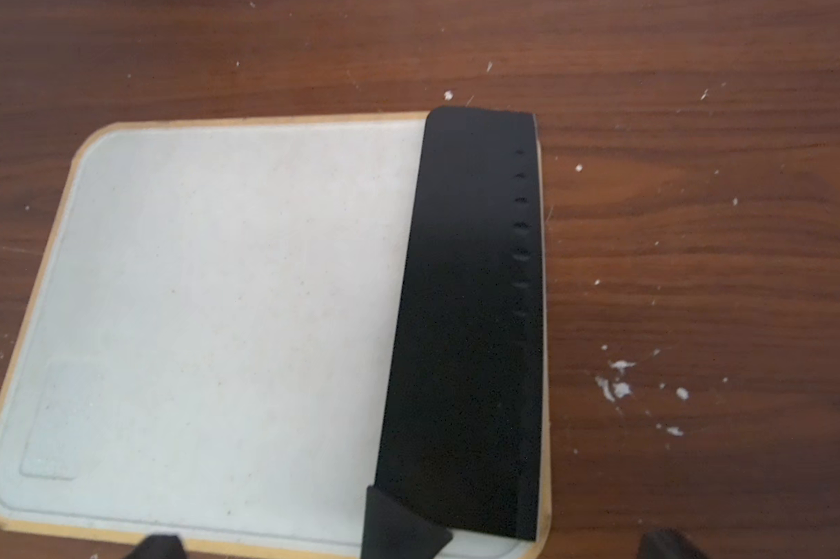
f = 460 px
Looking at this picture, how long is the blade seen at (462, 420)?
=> 18.8 centimeters
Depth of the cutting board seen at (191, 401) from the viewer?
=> 22.3 centimeters
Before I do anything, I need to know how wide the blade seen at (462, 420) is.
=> 6.6 centimeters
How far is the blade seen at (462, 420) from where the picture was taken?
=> 20.0 centimeters
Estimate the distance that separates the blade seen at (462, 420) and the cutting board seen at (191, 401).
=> 12.9 centimeters
